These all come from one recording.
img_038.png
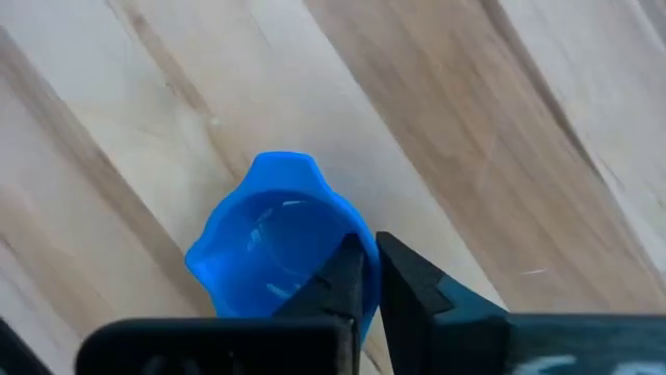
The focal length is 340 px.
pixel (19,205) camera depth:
131 millimeters.
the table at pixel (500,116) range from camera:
100 millimeters.
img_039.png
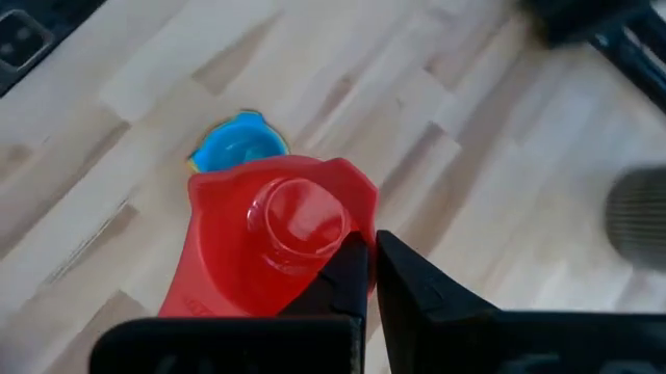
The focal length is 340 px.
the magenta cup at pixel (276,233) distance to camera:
123 millimeters.
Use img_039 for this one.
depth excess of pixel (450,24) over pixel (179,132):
63 millimeters.
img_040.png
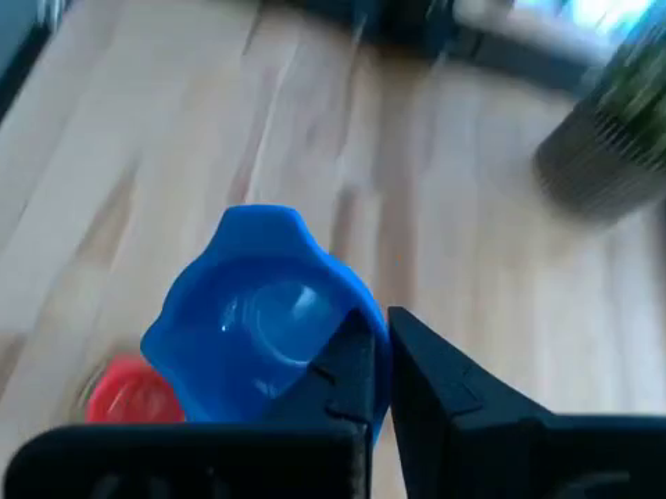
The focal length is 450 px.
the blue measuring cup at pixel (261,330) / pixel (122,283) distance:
305 millimeters.
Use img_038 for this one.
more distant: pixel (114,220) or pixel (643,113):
Pixel (114,220).
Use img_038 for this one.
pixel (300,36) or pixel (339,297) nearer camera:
Pixel (339,297).
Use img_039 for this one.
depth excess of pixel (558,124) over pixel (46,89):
100 millimeters.
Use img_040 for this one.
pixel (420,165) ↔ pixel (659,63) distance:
225 millimeters.
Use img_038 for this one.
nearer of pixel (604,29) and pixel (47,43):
Pixel (604,29).
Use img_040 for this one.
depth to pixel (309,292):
112 millimeters.
